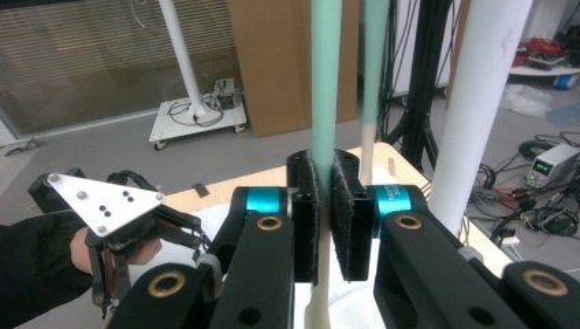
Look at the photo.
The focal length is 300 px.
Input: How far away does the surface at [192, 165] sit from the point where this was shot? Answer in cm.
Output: About 182.6 cm
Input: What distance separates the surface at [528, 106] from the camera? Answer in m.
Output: About 1.935 m
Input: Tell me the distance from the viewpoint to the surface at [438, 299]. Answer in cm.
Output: About 4.9 cm
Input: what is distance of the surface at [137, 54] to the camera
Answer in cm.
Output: About 229.6 cm
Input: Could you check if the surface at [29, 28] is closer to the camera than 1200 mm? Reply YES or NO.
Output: NO
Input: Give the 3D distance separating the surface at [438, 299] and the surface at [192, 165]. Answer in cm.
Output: About 188.5 cm
